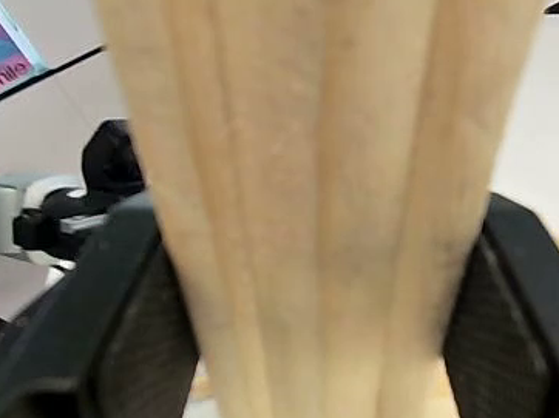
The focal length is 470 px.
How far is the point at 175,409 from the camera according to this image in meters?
0.07

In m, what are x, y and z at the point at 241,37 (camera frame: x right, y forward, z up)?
(-0.004, 0.050, 0.019)

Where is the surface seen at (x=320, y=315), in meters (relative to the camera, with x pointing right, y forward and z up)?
(0.006, 0.072, -0.016)

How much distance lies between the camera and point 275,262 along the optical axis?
6.6 cm

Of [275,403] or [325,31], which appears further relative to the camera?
[275,403]

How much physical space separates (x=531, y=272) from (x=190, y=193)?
0.150 ft

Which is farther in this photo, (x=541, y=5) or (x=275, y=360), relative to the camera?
(x=275, y=360)

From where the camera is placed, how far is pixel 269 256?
6.5 centimetres

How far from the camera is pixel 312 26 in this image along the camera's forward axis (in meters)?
0.05

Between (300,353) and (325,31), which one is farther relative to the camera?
(300,353)

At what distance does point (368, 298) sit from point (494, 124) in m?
0.03

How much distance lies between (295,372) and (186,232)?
0.03m

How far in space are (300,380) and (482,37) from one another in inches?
2.42

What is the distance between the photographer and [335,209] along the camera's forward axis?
60 millimetres

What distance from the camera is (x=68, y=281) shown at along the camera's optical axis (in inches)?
2.53

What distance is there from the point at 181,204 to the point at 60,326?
0.79 inches

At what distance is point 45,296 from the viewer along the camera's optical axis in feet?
0.21

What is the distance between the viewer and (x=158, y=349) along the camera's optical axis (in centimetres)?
6.8

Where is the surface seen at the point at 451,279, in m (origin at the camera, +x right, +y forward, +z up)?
(0.026, 0.069, -0.010)

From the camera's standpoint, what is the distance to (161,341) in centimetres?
6.8

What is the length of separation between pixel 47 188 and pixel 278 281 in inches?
13.79
